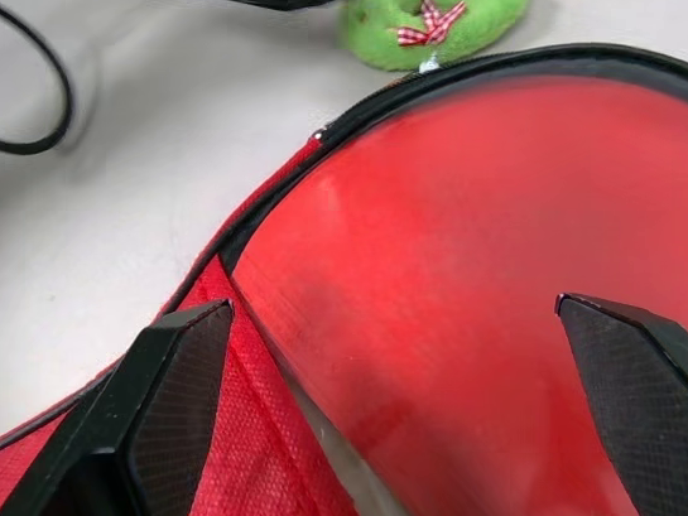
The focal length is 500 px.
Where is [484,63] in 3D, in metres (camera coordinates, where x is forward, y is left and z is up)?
(0.191, -0.053, 0.074)

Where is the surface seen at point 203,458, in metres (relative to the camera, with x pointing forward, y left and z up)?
(0.085, 0.024, -0.035)

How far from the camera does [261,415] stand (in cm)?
13.5

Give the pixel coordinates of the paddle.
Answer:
(513,284)

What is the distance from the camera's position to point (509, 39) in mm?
204

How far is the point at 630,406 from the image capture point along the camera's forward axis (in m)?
0.08

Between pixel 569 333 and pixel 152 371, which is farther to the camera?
pixel 569 333

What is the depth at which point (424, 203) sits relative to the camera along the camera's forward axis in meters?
0.16

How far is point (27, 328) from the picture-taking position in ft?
0.64

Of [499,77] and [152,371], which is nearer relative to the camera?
[152,371]

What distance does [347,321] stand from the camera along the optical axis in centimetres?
14.8

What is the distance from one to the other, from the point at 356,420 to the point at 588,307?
0.07 meters

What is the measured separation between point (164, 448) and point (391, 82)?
181 millimetres

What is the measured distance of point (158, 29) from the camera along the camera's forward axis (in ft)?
0.88

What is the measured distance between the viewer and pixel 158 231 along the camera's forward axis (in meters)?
0.20

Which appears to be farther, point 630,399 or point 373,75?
point 373,75

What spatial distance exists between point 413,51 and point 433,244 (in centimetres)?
9.7

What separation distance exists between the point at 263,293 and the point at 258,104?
10.5 centimetres
